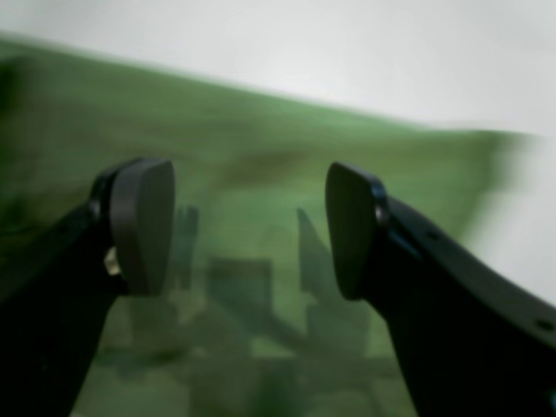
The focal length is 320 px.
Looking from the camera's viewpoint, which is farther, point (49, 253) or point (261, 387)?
point (261, 387)

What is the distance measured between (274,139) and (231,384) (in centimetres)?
15.9

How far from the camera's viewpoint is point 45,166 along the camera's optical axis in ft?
0.627

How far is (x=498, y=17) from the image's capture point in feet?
0.697

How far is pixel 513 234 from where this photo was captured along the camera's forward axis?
0.705 ft

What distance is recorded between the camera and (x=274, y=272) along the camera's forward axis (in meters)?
0.205

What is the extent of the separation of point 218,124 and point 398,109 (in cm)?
11.4

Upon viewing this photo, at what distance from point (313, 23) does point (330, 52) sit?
2.1cm

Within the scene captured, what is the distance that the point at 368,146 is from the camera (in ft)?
0.676

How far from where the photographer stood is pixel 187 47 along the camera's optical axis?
19.9cm

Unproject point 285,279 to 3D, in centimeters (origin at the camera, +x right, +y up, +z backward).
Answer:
(0.4, -4.6, -20.5)

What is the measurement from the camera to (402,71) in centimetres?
20.9

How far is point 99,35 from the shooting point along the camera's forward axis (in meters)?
0.195

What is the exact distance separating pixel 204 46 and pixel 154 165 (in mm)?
142

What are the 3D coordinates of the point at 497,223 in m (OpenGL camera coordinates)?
(0.137, -0.009, -0.214)

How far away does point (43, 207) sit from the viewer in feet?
0.621

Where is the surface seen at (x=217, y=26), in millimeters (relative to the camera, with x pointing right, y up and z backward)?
(-39, 117, -200)

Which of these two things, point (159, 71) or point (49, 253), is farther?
point (159, 71)

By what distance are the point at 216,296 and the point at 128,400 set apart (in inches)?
3.59

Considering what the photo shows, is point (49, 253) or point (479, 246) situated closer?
point (49, 253)
